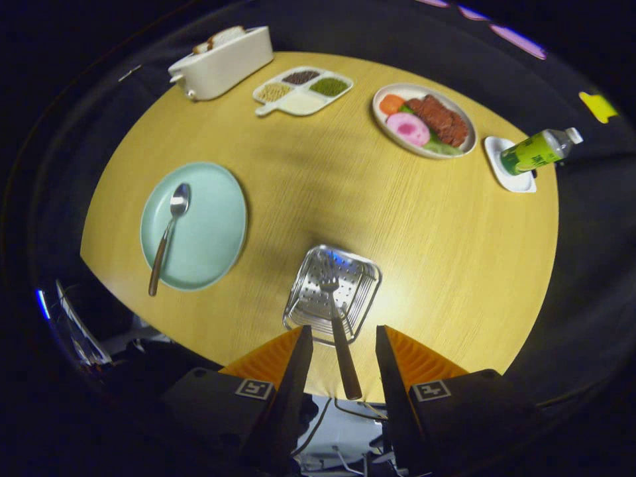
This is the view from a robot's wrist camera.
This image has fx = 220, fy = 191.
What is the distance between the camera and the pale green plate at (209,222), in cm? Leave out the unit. 30.7
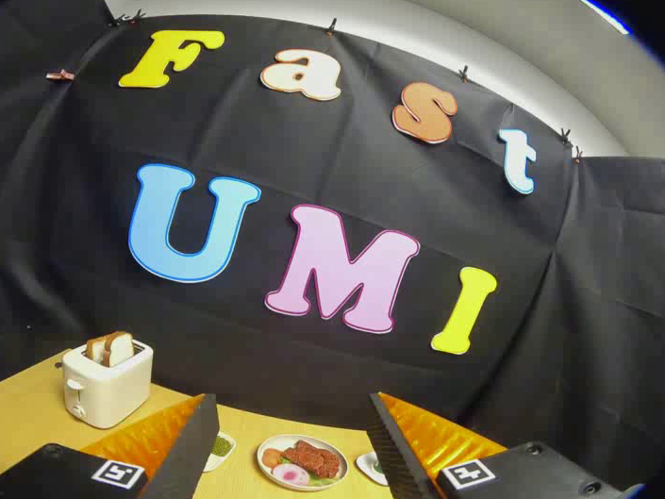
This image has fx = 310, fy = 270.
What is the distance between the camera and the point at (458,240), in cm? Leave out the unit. 82.5
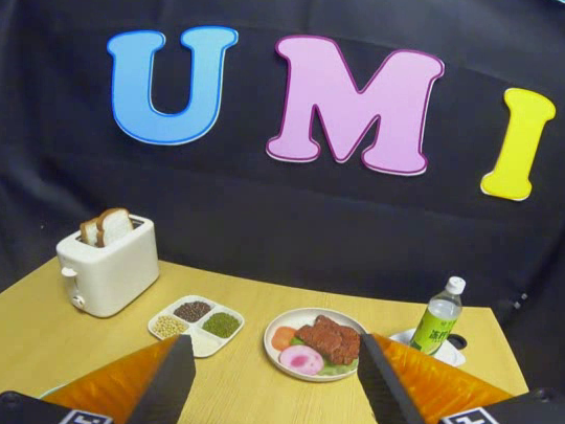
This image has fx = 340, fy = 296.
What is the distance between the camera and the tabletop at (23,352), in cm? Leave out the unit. 46.4
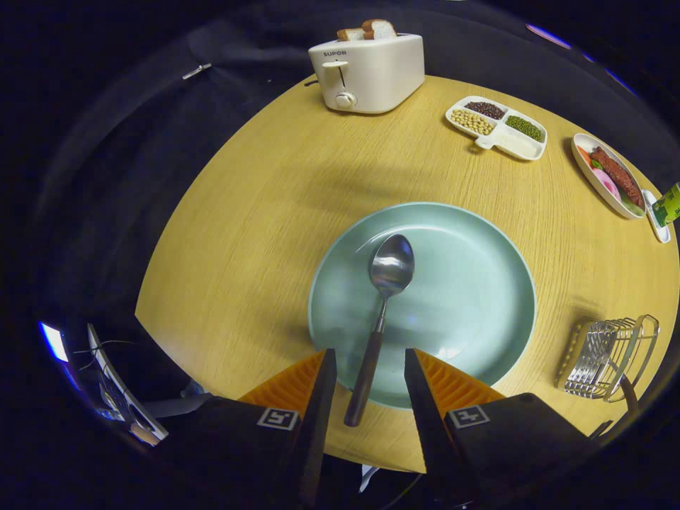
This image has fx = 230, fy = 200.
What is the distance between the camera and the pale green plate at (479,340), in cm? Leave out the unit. 17.2
